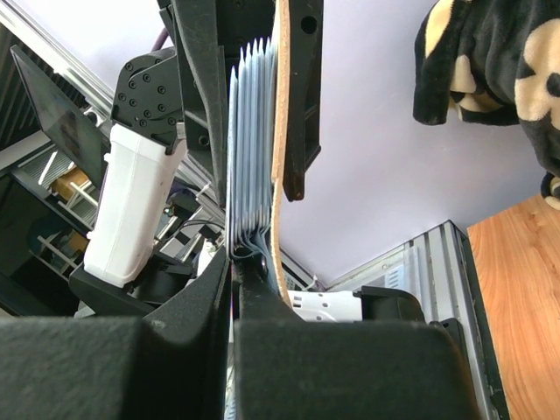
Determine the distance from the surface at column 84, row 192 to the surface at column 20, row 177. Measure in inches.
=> 28.1 in
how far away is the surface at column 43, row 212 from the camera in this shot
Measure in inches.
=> 161.4 in
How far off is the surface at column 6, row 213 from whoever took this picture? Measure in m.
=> 3.988 m
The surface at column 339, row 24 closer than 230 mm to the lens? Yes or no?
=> no
